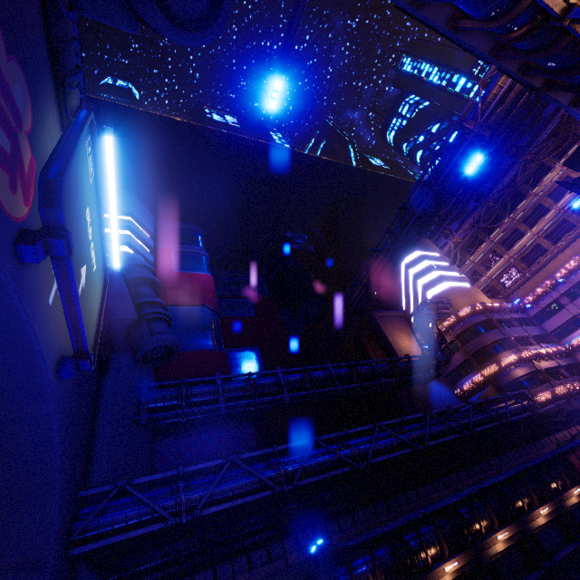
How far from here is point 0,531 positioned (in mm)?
9078

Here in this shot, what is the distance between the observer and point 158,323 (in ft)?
59.7

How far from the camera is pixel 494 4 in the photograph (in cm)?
664

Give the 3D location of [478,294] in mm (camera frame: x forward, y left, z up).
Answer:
(44312, -28734, -762)

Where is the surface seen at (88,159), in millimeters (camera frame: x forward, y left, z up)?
(9648, 6709, 4357)

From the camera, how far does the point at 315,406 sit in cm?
4678

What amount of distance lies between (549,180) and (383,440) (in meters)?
53.6

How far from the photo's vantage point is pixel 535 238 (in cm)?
4894

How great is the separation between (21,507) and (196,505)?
264 inches

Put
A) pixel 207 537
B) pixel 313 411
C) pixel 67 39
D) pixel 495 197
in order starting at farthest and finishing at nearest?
1. pixel 495 197
2. pixel 313 411
3. pixel 207 537
4. pixel 67 39

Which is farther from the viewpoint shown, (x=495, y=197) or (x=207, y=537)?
(x=495, y=197)

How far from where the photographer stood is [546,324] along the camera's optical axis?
41.5 m

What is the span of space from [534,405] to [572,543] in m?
9.98

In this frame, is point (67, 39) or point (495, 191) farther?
point (495, 191)

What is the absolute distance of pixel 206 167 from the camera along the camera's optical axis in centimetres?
6341

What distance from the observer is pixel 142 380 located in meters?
20.5

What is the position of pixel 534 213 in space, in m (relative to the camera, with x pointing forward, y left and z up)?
(49.97, -42.08, 13.19)

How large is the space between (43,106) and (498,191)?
201 ft

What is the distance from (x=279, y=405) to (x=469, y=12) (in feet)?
77.3

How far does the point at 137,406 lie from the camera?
1888cm

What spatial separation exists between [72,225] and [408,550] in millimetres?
22325

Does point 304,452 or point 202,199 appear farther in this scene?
point 202,199

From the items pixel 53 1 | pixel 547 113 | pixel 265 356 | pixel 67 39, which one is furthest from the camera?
pixel 547 113
